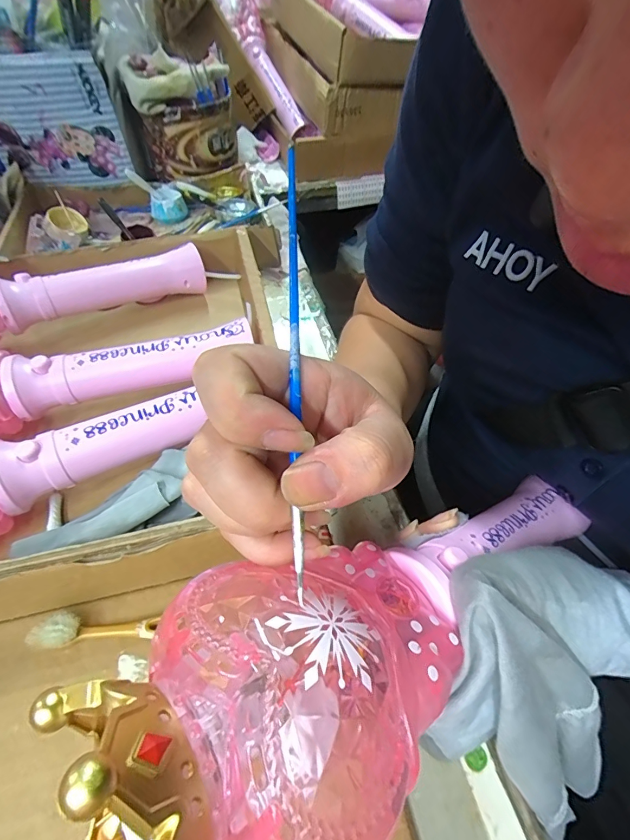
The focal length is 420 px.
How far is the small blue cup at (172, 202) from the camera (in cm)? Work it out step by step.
Edges: (169, 184), (169, 225)
Real span across the line of sight ≈ 5.5 cm
Span in pixels = 225 - 184 = 41 px
Distance from the camera = focal length * real span / span in pixels = 420 * 5.5 / 41 = 56.3 cm
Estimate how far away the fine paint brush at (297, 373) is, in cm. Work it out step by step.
Edges: (291, 147), (297, 584)
Real span across the line of sight ≈ 15.1 cm
Span in pixels = sqrt((297 - 291)^2 + (584 - 147)^2) = 437 px
Distance from the camera = focal length * real span / span in pixels = 420 * 15.1 / 437 = 14.5 cm
